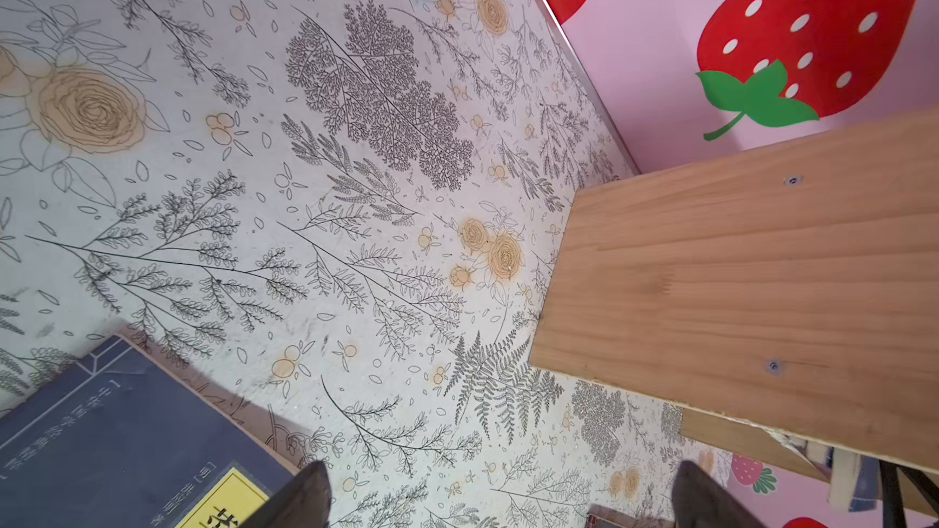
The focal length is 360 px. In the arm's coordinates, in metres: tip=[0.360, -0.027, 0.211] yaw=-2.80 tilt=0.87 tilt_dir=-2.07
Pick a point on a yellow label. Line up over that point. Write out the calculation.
Yellow label: at (235, 498)
Spot straight below the gripper: (311, 366)
Offset right in the image ≈ -0.040 m
Offset up in the image ≈ -0.063 m
Image right, in the arm's axes = (cos(yaw), sin(yaw)) = (cos(-2.80), sin(-2.80)) = (-0.942, -0.335)
Image up, in the arm's axes = (-sin(yaw), cos(yaw)) = (0.335, -0.942)
Move = offset right · image right + offset up · image up = -0.040 · (-0.942, -0.335) + (-0.063) · (0.335, -0.942) = (0.017, 0.073) m
Goal = tip + move = (0.360, -0.027) + (0.017, 0.073) = (0.377, 0.046) m
Length of the move = √(0.017² + 0.073²) = 0.075 m
Lined up before the move (within 0.02 m)? 0.075 ≥ 0.02, so no
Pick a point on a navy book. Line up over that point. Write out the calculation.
Navy book: at (135, 476)
Spot straight below the gripper: (311, 366)
Offset right in the image ≈ -0.082 m
Offset up in the image ≈ -0.041 m
Image right, in the arm's axes = (cos(yaw), sin(yaw)) = (cos(-2.80), sin(-2.80)) = (-0.942, -0.335)
Image up, in the arm's axes = (-sin(yaw), cos(yaw)) = (0.335, -0.942)
Move = offset right · image right + offset up · image up = -0.082 · (-0.942, -0.335) + (-0.041) · (0.335, -0.942) = (0.064, 0.066) m
Goal = tip + move = (0.360, -0.027) + (0.064, 0.066) = (0.424, 0.039) m
Length of the move = √(0.064² + 0.066²) = 0.092 m
Lined up before the move (within 0.02 m)? 0.092 ≥ 0.02, so no
